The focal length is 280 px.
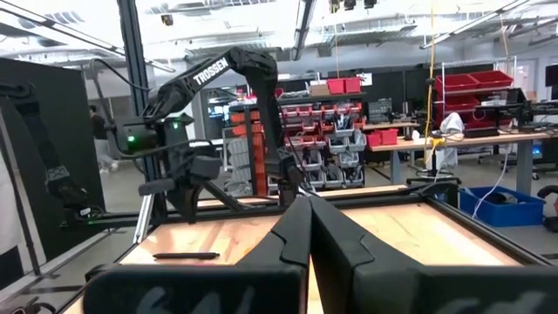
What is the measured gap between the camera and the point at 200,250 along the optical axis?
591 mm

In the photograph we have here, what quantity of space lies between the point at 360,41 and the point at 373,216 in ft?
15.21

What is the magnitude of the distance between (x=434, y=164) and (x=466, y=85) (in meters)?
1.15

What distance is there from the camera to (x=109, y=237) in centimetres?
290.4

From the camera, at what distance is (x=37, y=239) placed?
233.7 cm

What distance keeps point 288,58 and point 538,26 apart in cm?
397.8

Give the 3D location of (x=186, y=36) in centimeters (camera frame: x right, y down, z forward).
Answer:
(-148.8, -191.1, 441.6)

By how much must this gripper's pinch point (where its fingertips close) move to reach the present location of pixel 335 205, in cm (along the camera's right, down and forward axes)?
(13.2, 10.5, 63.6)

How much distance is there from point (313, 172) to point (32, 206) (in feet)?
7.71

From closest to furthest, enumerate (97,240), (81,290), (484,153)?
(81,290) < (97,240) < (484,153)

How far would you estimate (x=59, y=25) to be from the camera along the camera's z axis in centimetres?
389.3

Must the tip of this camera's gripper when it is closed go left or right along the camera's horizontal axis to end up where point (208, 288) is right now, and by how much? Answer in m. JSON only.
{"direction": "left", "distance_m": 0.020}

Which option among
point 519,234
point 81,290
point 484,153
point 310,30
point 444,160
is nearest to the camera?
point 81,290

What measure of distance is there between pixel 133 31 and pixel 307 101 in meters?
1.67

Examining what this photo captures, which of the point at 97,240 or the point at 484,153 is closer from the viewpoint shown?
the point at 97,240

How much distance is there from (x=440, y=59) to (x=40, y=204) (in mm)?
5671

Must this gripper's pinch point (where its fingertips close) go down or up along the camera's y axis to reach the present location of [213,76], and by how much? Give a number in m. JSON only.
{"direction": "up", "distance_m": 0.192}

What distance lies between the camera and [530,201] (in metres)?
2.31

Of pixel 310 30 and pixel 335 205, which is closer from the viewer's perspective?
pixel 335 205

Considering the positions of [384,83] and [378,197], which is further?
[384,83]

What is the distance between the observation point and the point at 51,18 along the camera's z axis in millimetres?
3673

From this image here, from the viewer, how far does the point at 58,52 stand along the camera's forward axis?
4439 mm

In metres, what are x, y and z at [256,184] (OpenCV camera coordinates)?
(-0.224, 0.240, 2.609)

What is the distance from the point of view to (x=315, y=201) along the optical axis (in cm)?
10.0

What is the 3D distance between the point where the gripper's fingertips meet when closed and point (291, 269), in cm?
7.4

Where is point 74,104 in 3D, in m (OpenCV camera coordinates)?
(-1.994, -0.521, 2.711)

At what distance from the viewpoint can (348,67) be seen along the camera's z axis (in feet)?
15.46
